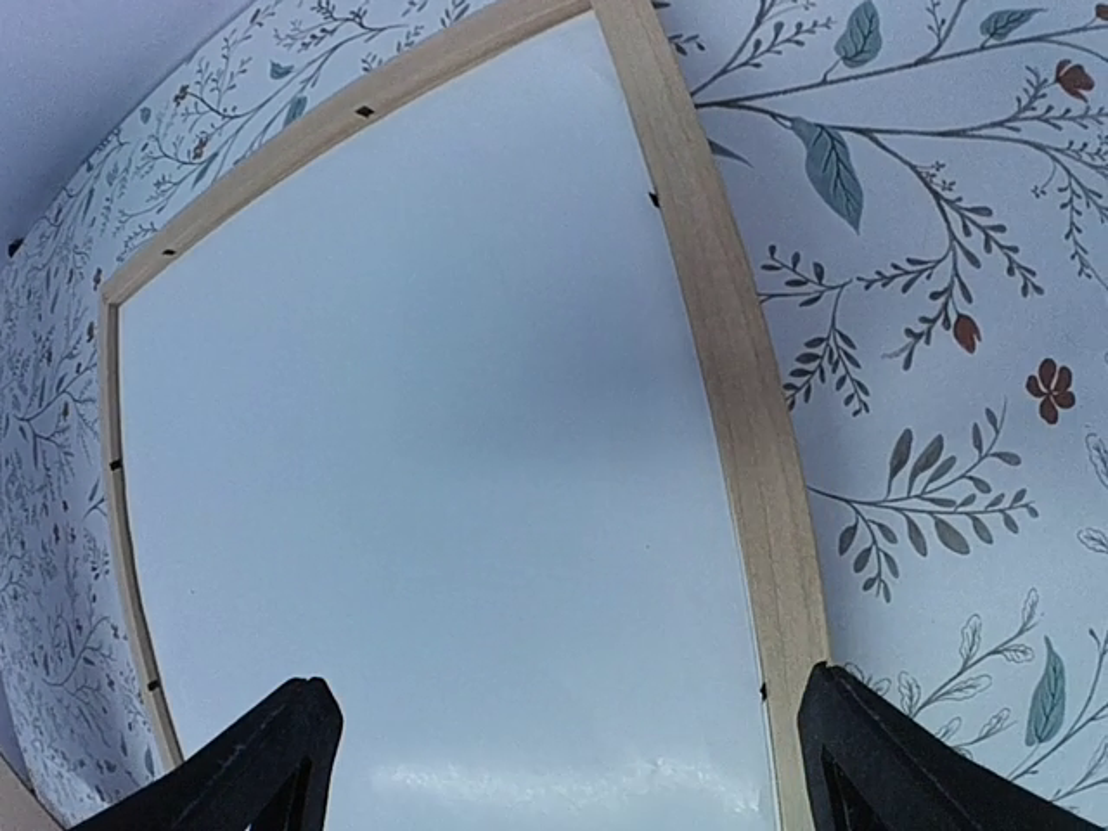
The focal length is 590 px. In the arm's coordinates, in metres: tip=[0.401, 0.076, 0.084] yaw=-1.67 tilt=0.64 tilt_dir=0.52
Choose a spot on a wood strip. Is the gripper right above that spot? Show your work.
Wood strip: pixel (752, 419)
Going straight down, the gripper lands at: (663, 612)
Offset right in the image ≈ 0.026 m
Offset up in the image ≈ 0.053 m
Image right, in the arm's axes = (cos(yaw), sin(yaw)) = (cos(-1.67), sin(-1.67)) = (-0.099, -0.995)
Image up, in the arm's axes = (-sin(yaw), cos(yaw)) = (0.995, -0.099)
Move = offset right · image right + offset up · image up = 0.026 · (-0.099, -0.995) + 0.053 · (0.995, -0.099) = (0.050, -0.031) m
New position = tip + move = (0.401, 0.076) + (0.050, -0.031) = (0.451, 0.045) m
Distance to move = √(0.050² + (-0.031)²) = 0.059 m
Lined up (within 0.02 m)? 0.059 ≥ 0.02, so no
